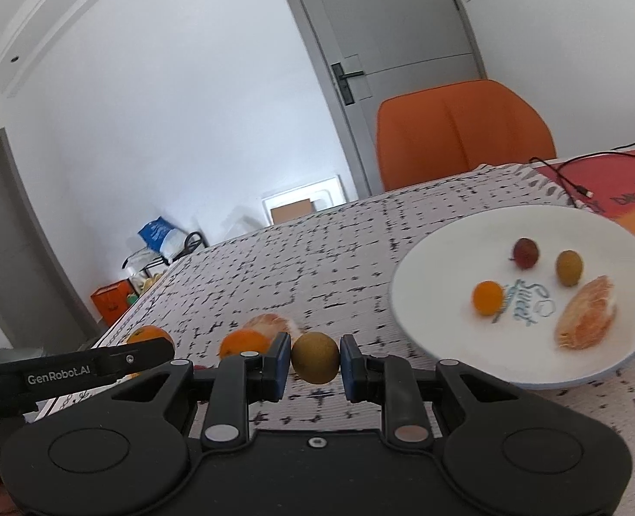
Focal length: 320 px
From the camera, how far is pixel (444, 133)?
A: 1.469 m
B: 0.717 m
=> B
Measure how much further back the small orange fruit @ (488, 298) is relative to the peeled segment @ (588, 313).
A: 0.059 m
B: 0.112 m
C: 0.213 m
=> A
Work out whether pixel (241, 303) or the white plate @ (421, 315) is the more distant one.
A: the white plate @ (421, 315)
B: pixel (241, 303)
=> B
